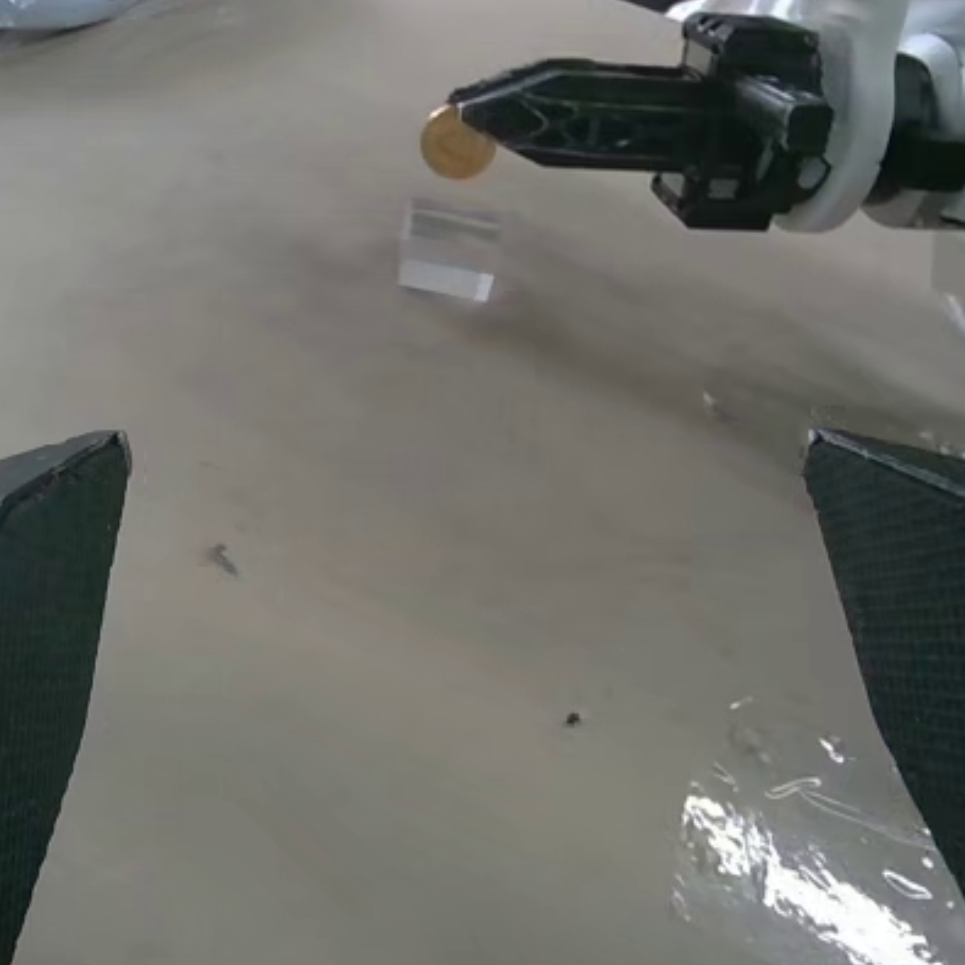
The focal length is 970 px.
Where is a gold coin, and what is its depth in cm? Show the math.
Position in the image: (458, 150)
Endpoints: (429, 125), (480, 170)
Size in the image = sqrt((480 - 429)**2 + (170 - 125)**2) = 68 px
Real size ~ 2.2 cm
Distance = focal length * real size / size in the image = 970 * 2.2 / 68 = 31.4 cm
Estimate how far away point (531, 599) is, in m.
0.207
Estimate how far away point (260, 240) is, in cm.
31.5
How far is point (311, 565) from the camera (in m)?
0.201
